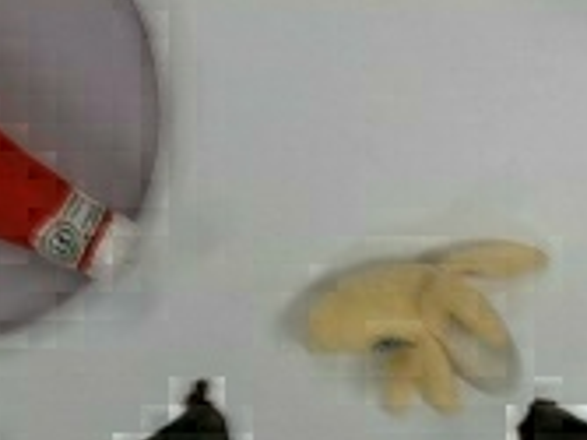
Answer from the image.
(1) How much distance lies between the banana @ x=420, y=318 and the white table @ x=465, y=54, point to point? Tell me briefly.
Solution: Looks like 0.149 m.
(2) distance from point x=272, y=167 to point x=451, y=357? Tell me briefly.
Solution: Straight line: 0.141 m.
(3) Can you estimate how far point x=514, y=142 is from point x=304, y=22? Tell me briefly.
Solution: 0.133 m
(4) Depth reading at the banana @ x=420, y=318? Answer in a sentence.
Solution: It's about 0.592 m away.
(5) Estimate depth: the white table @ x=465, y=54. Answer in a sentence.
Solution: It's about 0.618 m away.
